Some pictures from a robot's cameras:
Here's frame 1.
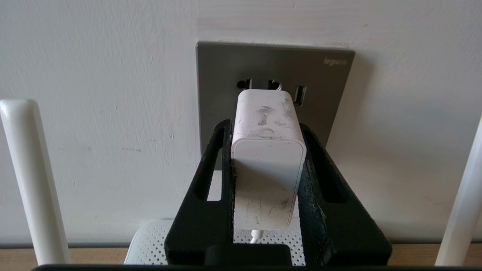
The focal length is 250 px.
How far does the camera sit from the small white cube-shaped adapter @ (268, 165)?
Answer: About 100 millimeters.
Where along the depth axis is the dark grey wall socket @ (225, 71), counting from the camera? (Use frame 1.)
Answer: About 139 millimeters.
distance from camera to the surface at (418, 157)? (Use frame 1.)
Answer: About 195 millimeters.
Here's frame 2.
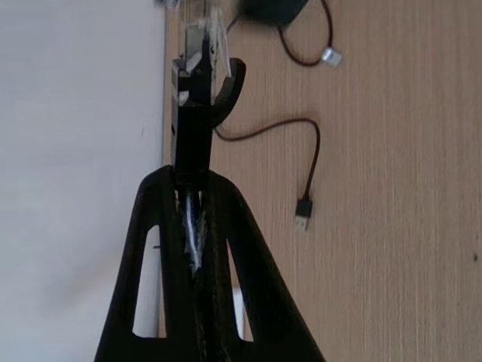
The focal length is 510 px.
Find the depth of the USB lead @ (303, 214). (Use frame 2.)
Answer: About 506 millimeters.
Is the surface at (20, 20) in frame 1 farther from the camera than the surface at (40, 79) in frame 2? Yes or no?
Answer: No.
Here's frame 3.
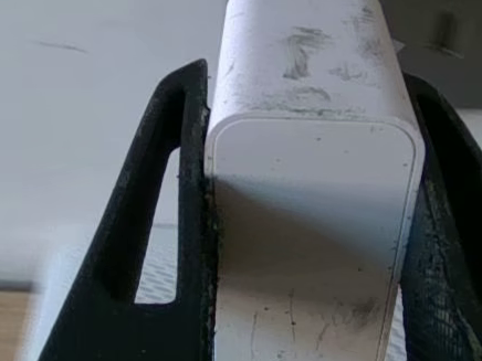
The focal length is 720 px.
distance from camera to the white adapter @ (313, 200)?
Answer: About 100 millimeters.
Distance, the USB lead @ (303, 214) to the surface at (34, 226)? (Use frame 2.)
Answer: About 262 millimeters.
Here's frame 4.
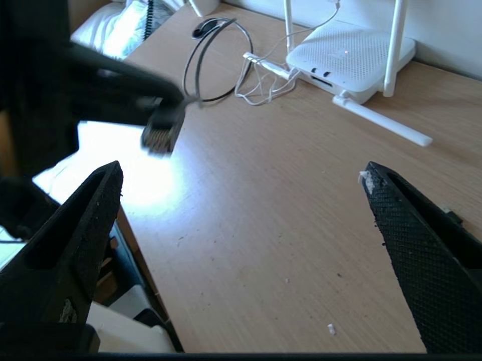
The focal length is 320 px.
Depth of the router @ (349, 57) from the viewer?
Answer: About 531 millimeters.
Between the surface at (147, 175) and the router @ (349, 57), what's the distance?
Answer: About 448 millimeters.
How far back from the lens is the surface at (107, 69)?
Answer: About 149 millimeters.
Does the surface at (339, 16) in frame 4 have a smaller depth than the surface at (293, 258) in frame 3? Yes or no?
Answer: No.
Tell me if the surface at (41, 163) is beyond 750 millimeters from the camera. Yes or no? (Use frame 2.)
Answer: No.
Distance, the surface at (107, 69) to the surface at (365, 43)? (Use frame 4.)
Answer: About 491 millimeters.
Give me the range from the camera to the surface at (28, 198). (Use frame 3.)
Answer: About 258 millimeters.
